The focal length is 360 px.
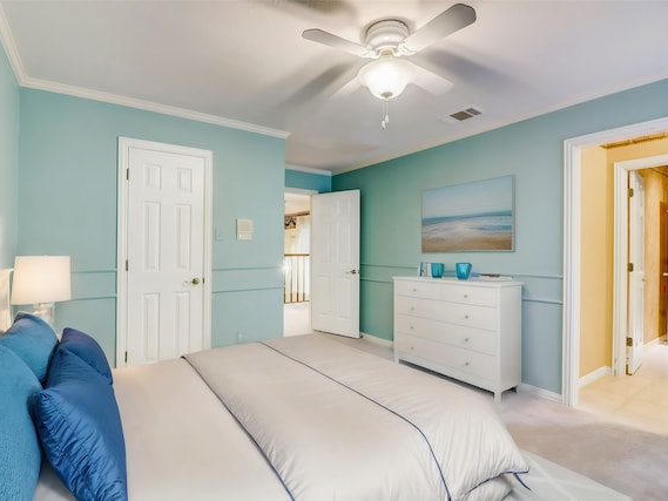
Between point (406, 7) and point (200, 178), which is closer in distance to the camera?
point (406, 7)

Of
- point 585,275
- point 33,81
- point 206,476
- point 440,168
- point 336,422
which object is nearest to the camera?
point 206,476

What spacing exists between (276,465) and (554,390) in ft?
9.42

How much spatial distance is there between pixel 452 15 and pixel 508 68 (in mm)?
1191

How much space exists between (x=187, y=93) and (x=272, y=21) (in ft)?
4.04

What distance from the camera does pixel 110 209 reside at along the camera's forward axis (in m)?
2.92

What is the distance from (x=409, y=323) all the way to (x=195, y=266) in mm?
2227

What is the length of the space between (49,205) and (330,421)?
9.06ft

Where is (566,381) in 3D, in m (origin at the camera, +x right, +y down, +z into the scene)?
(1.89, 1.07, 2.97)

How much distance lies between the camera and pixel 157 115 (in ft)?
10.3

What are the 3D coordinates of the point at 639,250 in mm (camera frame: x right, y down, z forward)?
(3153, 0, 3787)

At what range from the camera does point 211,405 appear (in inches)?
60.0

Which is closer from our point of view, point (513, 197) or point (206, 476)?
point (206, 476)

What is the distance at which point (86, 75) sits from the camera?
253 cm

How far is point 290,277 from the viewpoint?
8.01 meters

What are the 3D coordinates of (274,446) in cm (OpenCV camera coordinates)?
(-20, 65, 118)

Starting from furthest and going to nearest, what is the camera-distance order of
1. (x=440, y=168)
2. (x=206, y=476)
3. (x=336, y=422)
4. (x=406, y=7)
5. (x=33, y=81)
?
(x=440, y=168), (x=33, y=81), (x=406, y=7), (x=336, y=422), (x=206, y=476)

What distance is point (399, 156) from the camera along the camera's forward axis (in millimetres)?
4533

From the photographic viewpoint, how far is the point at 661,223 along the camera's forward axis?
4658mm

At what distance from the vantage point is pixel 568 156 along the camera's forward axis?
298cm

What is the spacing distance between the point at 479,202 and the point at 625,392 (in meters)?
2.11

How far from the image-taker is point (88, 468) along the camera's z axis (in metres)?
0.94
